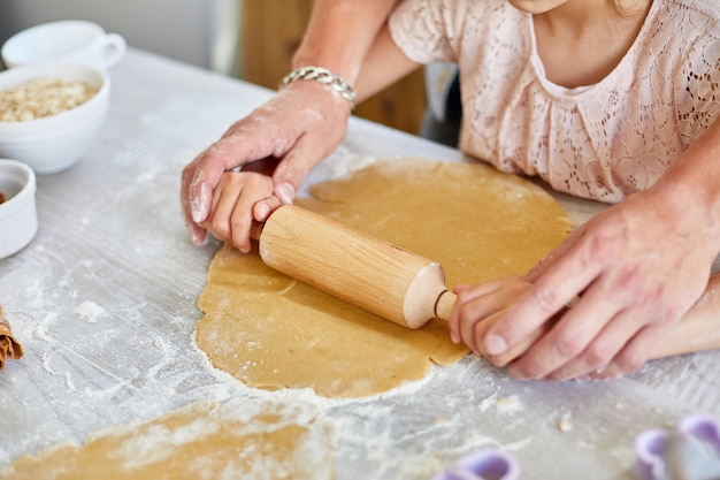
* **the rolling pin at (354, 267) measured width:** 0.06 m.
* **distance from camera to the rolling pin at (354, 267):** 1.13 m.
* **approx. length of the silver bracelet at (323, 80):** 0.07 m.
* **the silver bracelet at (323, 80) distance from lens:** 1.37 m.
